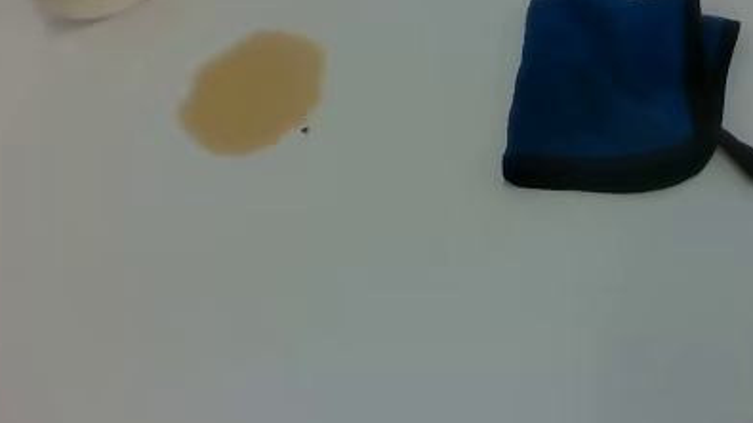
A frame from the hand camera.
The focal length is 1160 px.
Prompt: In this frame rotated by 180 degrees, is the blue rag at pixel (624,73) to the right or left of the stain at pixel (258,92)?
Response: Left

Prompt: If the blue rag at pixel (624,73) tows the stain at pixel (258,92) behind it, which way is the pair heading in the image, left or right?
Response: Right

